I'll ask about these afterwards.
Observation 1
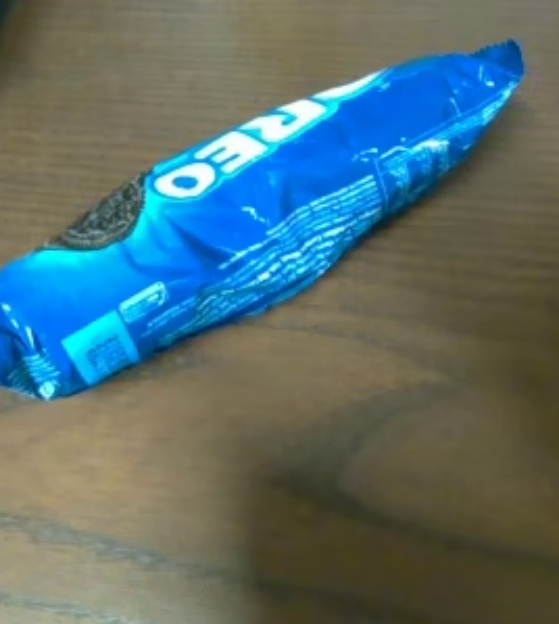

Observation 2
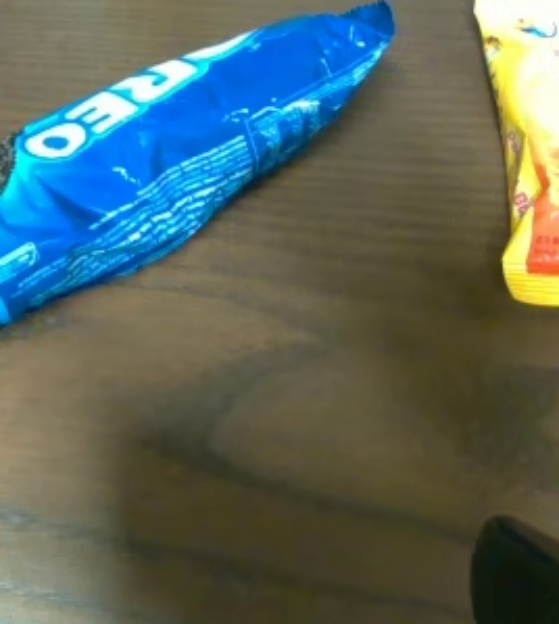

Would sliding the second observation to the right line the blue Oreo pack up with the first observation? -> yes
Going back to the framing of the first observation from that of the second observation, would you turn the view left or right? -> left
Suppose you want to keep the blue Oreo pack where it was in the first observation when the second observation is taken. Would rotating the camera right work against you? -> yes
